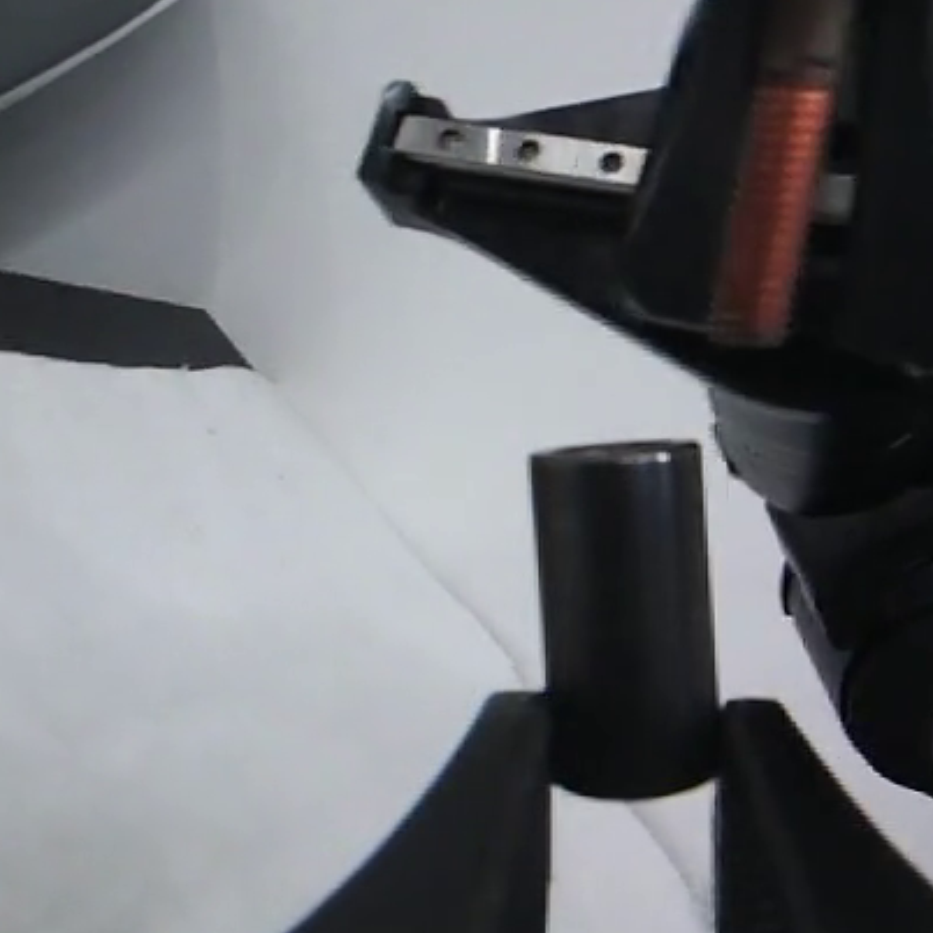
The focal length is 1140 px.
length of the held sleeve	0.034 m
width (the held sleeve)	0.017 m
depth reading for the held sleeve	0.110 m
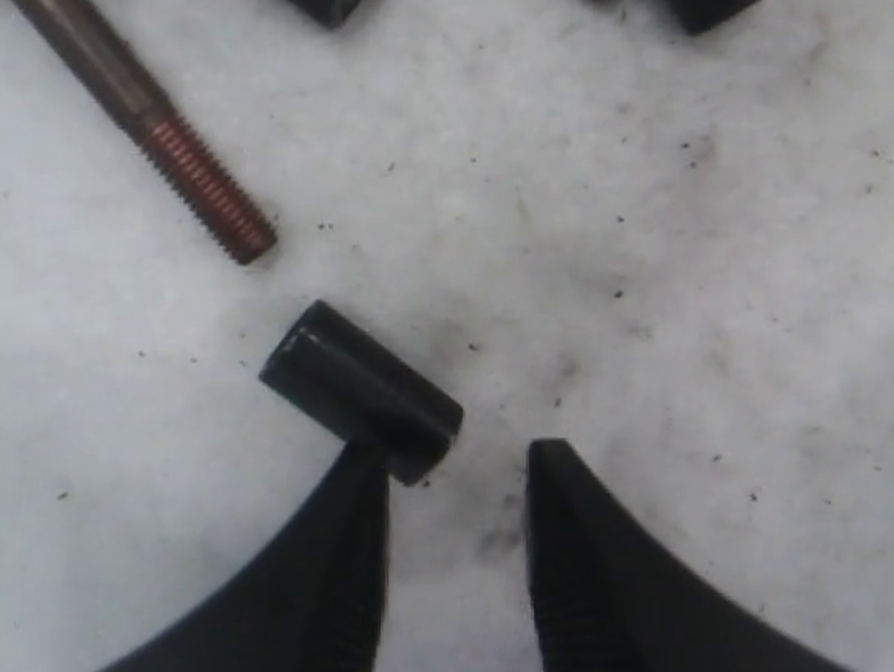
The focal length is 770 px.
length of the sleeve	0.034 m
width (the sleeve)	0.017 m
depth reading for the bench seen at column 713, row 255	0.142 m
